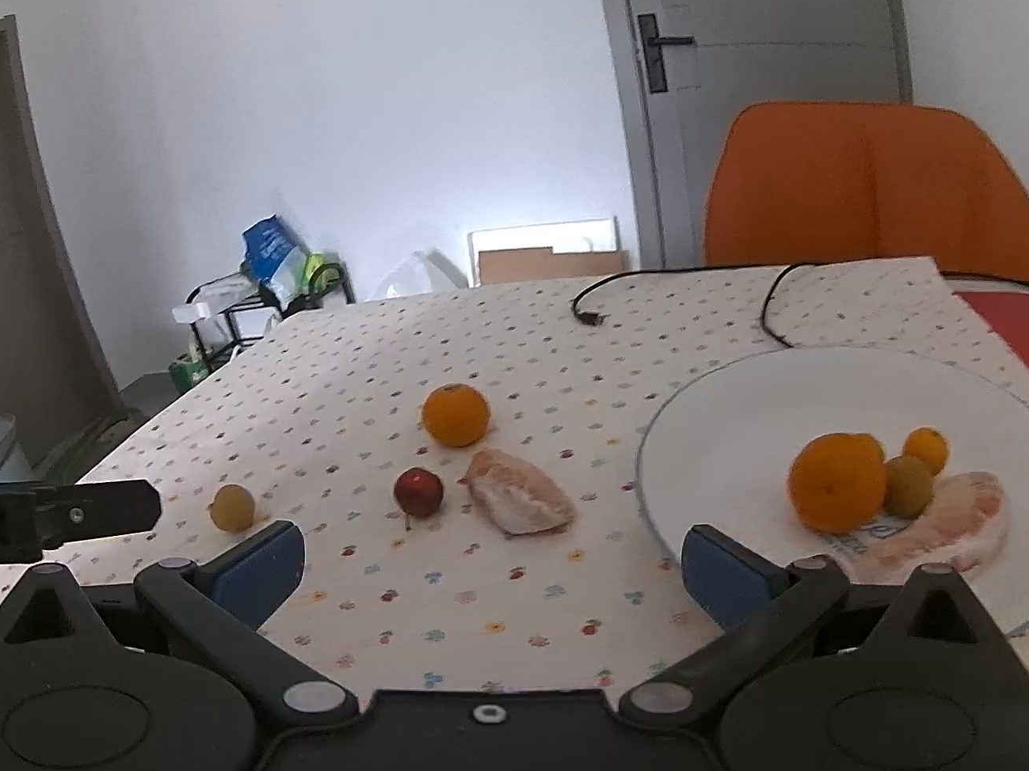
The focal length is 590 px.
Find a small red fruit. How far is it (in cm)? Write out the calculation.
Pixel: (418, 491)
Endpoints: (401, 474), (437, 511)
Span in pixels = √((437 - 401)² + (511 - 474)²) = 52 px
Physical span ≈ 2.6 cm
Distance from the camera = focal length × physical span / span in pixels = 590 × 2.6 / 52 = 29.5 cm
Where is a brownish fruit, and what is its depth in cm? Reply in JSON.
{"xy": [909, 487], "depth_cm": 20.0}
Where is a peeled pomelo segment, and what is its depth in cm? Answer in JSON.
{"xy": [521, 491], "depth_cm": 26.8}
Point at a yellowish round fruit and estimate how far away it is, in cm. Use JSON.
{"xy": [234, 507], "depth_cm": 30.0}
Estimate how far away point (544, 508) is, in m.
0.261
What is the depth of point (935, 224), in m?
0.574
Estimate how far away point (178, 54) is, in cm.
176.2
